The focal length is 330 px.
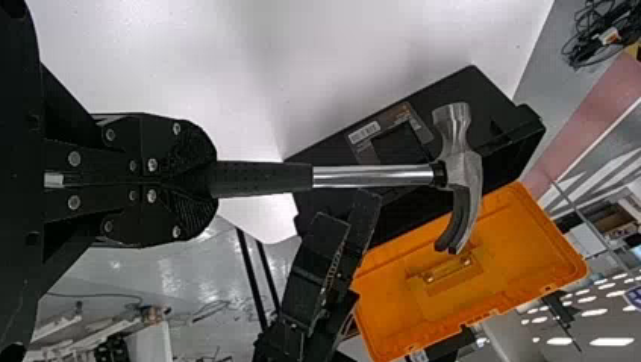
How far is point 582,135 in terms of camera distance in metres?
3.253

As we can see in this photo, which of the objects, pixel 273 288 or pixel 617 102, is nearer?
pixel 273 288

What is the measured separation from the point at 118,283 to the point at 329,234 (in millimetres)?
2874

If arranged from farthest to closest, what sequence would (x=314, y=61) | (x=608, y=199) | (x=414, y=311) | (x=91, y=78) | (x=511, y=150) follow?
(x=608, y=199), (x=414, y=311), (x=511, y=150), (x=314, y=61), (x=91, y=78)

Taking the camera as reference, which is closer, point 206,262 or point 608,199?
point 206,262

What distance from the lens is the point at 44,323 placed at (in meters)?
2.570

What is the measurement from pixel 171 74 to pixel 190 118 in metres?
0.065

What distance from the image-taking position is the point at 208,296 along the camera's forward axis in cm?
345.1

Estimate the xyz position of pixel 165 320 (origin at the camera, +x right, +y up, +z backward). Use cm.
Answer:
(-163.5, -147.6, -344.9)

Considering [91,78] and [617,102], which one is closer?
[91,78]

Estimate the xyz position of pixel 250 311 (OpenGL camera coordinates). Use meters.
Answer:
(-0.964, -1.801, -4.523)

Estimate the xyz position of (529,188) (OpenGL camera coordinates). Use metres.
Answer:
(2.667, -0.097, -4.175)

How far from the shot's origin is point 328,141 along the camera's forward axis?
511 mm

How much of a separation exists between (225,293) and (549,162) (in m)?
3.854

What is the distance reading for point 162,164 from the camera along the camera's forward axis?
13.7cm

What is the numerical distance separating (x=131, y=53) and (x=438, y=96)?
0.393 meters

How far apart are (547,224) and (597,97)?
9.595 ft

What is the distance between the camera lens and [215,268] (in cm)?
294.1

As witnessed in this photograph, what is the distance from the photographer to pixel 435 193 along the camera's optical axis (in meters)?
0.596

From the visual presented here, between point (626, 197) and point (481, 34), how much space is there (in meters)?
7.443

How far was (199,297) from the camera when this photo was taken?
3408 mm

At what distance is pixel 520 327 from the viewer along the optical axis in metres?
5.872

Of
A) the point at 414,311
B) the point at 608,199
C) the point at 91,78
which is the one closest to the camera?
the point at 91,78
